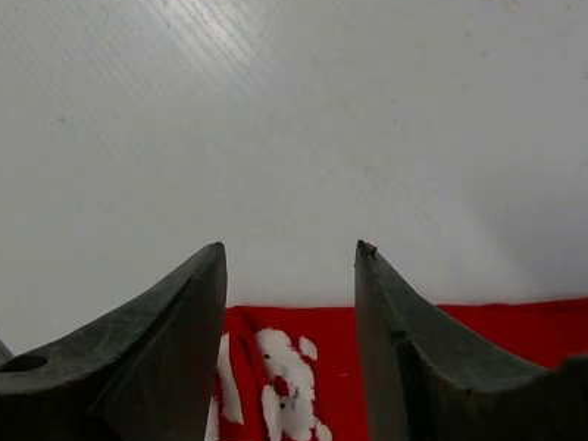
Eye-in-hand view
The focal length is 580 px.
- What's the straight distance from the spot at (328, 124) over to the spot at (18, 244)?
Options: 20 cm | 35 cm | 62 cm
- 20 cm
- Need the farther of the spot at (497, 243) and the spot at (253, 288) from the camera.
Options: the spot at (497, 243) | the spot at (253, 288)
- the spot at (253, 288)
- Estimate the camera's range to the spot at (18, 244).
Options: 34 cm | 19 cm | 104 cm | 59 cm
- 34 cm
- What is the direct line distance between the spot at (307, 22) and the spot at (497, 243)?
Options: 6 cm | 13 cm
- 13 cm
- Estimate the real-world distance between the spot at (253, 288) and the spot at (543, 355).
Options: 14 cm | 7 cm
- 14 cm
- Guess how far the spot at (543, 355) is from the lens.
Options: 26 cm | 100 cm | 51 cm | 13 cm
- 26 cm
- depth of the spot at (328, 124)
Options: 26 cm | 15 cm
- 26 cm
